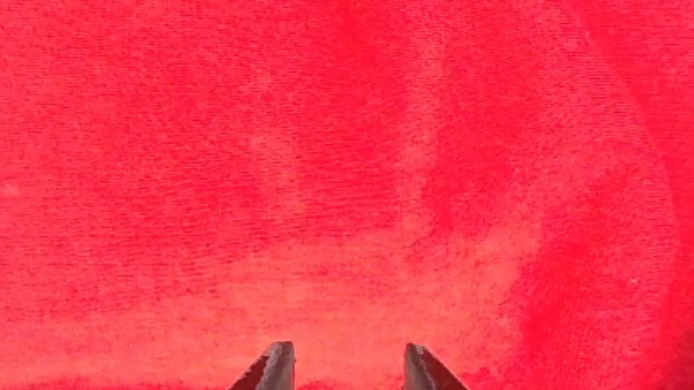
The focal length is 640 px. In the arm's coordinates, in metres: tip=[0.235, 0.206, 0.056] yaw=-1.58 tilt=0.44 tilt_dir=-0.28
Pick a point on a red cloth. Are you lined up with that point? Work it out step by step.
Red cloth: pixel (348, 93)
Where the gripper would land: (329, 275)
Error right in the image: about 0.007 m
Error up in the image: about 0.053 m
Image right, in the arm's axes = (cos(yaw), sin(yaw)) = (cos(-1.58), sin(-1.58)) = (-0.009, -1.000)
Image up, in the arm's axes = (-sin(yaw), cos(yaw)) = (1.000, -0.009)
Move = error right * image right + error up * image up = 0.007 * (-0.009, -1.000) + 0.053 * (1.000, -0.009) = (0.053, -0.007) m
New position = tip + move = (0.235, 0.206) + (0.053, -0.007) = (0.288, 0.199) m
Length of the move = sqrt(0.053^2 + (-0.007)^2) = 0.053 m
Lined up (within 0.02 m)? 0.053 >= 0.02, so no
